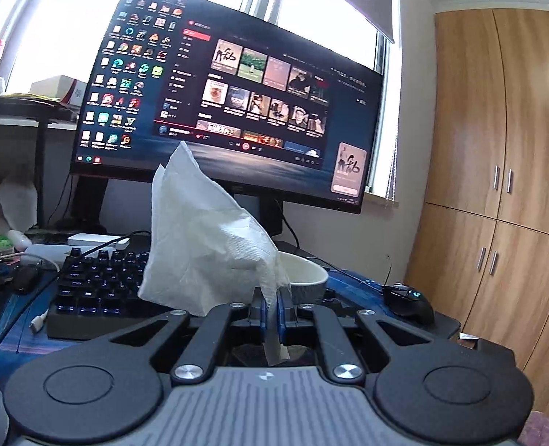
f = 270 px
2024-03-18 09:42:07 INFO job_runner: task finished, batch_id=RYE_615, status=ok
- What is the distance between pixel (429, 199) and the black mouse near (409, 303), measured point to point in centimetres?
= 108.3
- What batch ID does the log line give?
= The batch ID is RYE_615.
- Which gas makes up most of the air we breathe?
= Nitrogen
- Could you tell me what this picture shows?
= A black gripper holds up a crumpled white tissue over a desk with a large monitor, a keyboard and a mouse, with a wooden cabinet in the background.
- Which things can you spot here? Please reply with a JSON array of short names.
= ["monitor", "black keyboard", "black mouse", "white tissue", "white roll or cup-like object", "wooden cabinet", "cables", "black gripper"]
